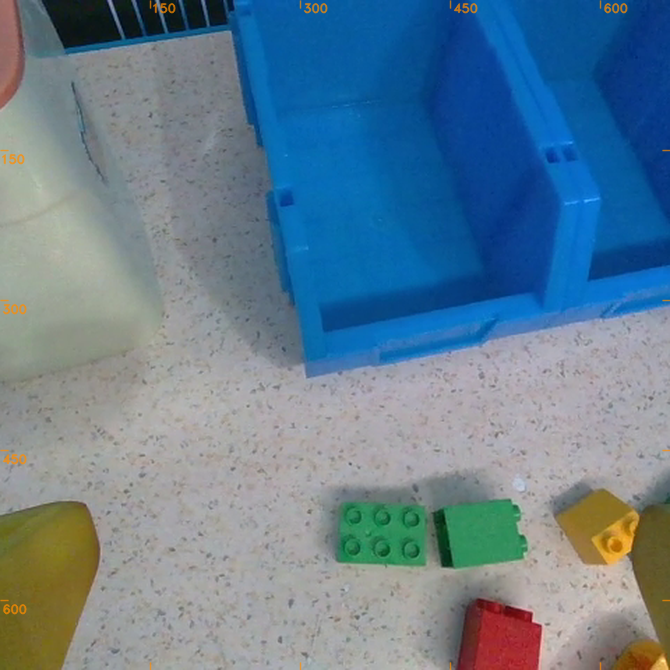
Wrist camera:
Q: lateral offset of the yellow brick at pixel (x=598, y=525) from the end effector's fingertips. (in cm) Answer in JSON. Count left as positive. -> {"left_cm": -13}
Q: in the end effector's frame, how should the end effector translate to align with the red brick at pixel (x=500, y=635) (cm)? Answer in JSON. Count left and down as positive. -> {"left_cm": -7, "down_cm": 19}
